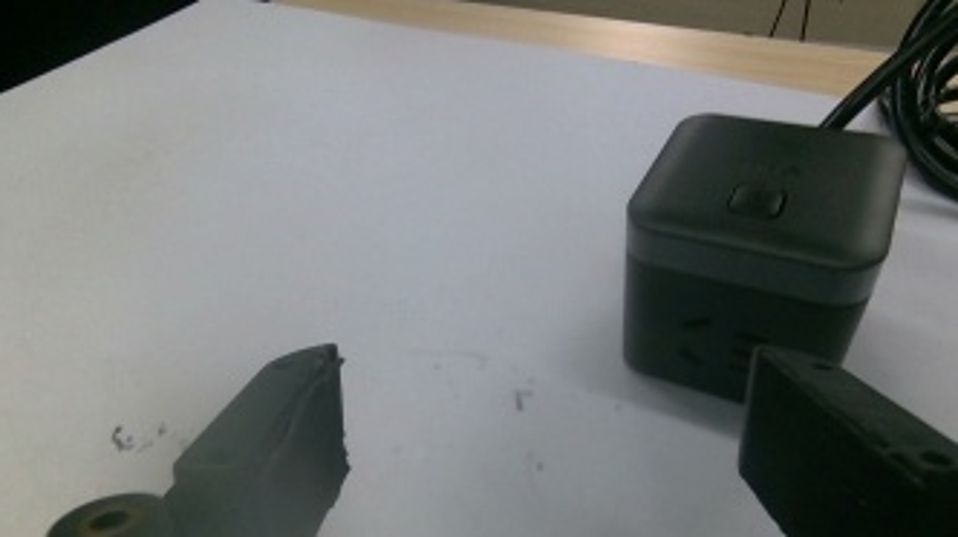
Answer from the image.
What gripper opening do I need for the adapter near (766, 200) in cm?
5.6 centimeters.
Estimate the camera's range to the adapter near (766, 200). In cm, please.
15.2 centimeters.
